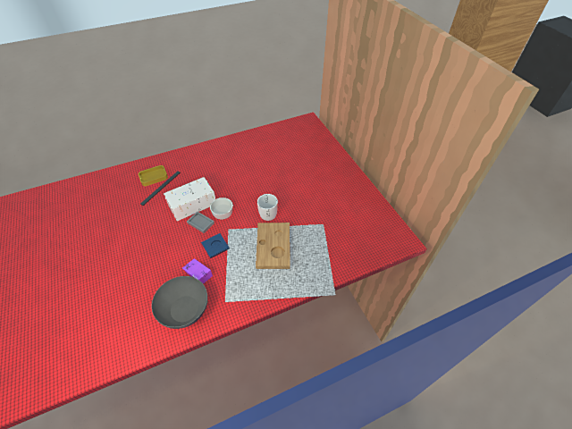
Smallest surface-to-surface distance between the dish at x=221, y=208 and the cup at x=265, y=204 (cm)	9 centimetres
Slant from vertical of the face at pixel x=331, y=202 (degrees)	90 degrees
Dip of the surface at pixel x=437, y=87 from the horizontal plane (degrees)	90 degrees
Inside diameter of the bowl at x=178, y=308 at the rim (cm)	15 centimetres
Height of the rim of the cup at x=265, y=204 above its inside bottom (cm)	7 centimetres
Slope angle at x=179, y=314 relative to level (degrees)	0 degrees
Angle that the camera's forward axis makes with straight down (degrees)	39 degrees
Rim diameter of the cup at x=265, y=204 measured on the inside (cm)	7 centimetres
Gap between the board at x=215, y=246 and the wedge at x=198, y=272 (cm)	4 centimetres
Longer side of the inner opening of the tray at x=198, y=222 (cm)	7 centimetres
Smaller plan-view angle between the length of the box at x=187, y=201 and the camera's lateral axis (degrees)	32 degrees
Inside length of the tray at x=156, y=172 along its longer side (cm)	9 centimetres
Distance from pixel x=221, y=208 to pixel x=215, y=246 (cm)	17 centimetres
